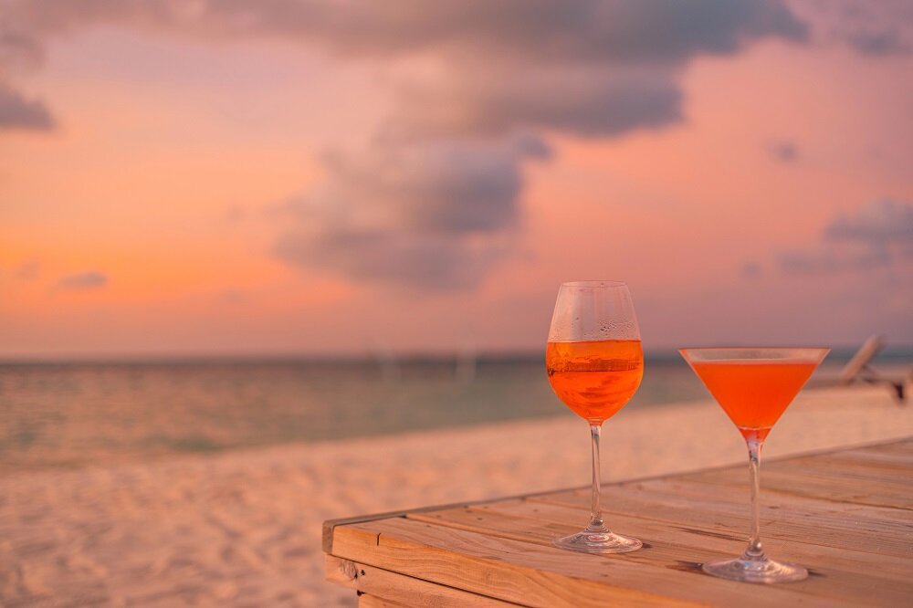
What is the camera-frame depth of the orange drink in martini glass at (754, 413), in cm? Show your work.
Edge pixels: (754, 347), (754, 583)
Real size parallel to the image plane ≈ 32.1 cm
Apparent size = 583 − 347 = 236 px
Focal length ≈ 840 px
Depth = focal length × real size ÷ apparent size = 840 × 32.1 ÷ 236 = 114.3 cm
